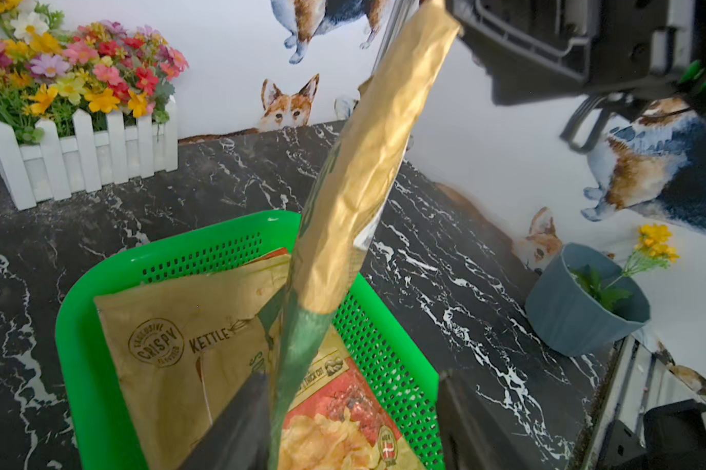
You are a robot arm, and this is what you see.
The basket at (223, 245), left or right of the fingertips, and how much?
Left: 15.4 centimeters
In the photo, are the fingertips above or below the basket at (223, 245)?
Below
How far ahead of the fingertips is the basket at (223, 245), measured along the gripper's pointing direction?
~26.6 centimeters
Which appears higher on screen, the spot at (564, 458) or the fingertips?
The fingertips
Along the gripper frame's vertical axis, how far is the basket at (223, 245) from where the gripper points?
Down: 13.9 centimeters
